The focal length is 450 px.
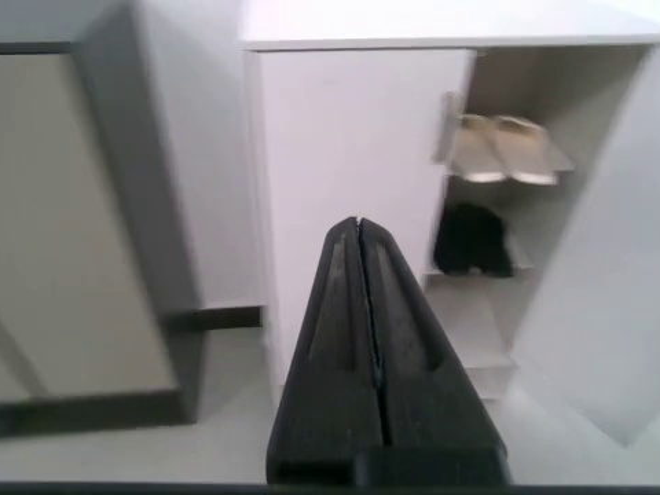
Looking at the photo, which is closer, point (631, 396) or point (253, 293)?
point (631, 396)

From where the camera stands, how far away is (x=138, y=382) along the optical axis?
2.586 feet

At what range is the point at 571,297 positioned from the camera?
0.720 meters

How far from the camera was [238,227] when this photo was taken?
0.922 m

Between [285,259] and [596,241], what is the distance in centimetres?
44.3

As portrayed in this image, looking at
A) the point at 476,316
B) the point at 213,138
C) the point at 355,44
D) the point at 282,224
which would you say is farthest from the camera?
the point at 476,316

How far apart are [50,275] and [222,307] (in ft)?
1.574

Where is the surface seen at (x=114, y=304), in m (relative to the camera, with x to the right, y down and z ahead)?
(-0.315, 0.083, 0.656)

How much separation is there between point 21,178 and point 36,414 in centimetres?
55.4

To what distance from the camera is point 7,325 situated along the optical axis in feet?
2.176

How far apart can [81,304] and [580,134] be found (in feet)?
2.492

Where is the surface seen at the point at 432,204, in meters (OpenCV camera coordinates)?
(0.134, -0.057, 0.608)

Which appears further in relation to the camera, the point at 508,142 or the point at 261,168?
the point at 508,142

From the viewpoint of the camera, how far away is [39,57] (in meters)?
0.433

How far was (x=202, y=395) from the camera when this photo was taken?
0.966 metres

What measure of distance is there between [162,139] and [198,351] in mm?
464

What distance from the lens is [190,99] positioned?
2.458ft

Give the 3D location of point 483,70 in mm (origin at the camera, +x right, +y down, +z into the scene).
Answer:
(256, -297, 772)

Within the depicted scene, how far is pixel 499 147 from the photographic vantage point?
0.676 metres

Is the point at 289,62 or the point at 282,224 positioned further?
the point at 282,224

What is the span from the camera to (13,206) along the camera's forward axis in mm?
535

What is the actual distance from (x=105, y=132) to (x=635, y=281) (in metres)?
0.699

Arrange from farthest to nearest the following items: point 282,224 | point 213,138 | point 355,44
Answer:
point 213,138 > point 282,224 > point 355,44
